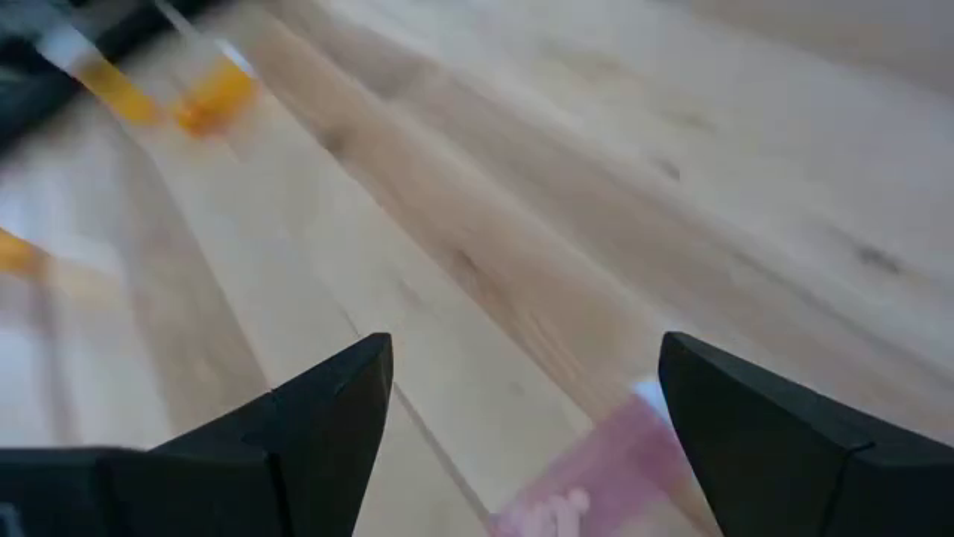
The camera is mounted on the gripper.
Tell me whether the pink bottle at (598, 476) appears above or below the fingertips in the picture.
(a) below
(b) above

(a) below

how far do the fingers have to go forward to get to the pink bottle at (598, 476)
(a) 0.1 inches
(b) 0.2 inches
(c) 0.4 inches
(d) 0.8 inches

(d) 0.8 inches

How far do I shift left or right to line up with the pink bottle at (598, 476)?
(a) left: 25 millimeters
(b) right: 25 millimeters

(b) right: 25 millimeters

